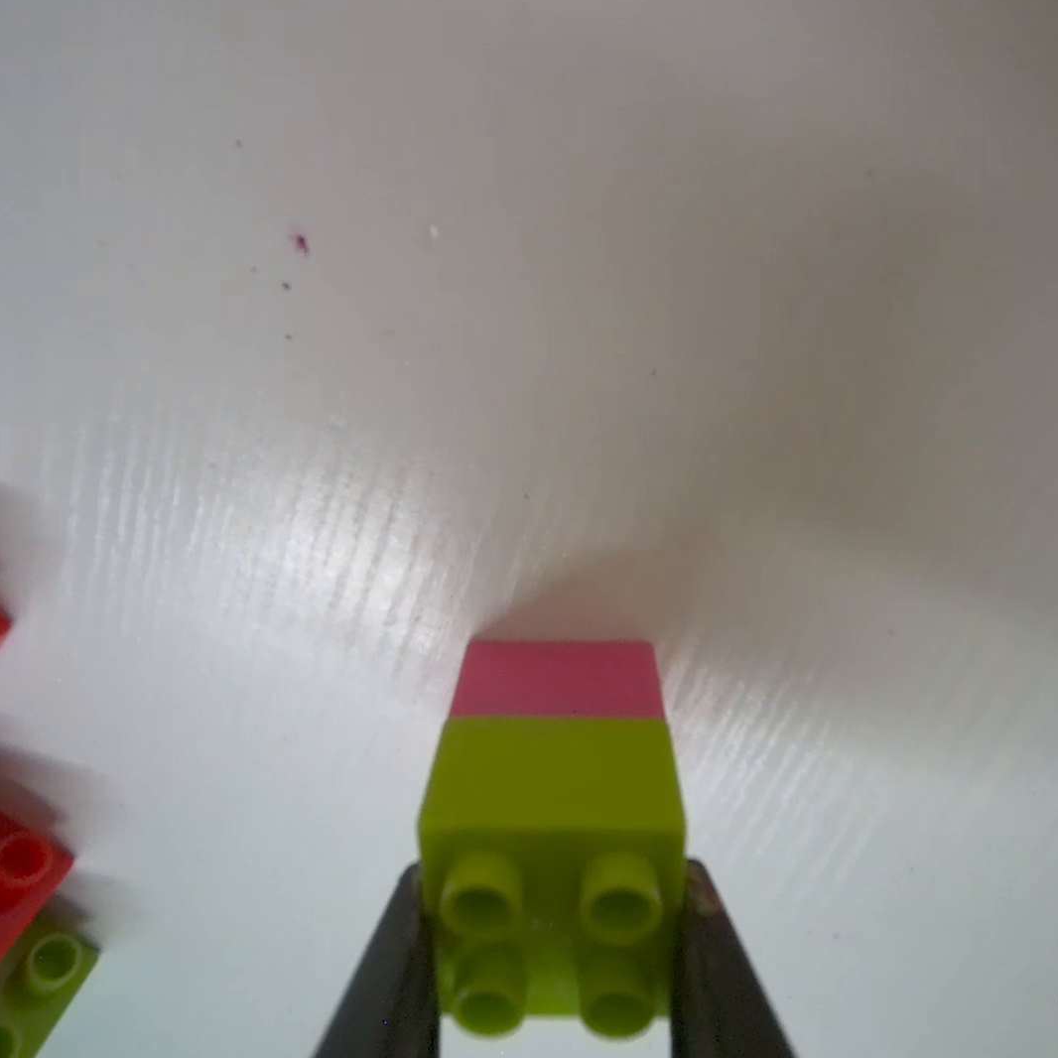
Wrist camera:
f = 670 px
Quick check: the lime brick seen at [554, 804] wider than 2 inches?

no

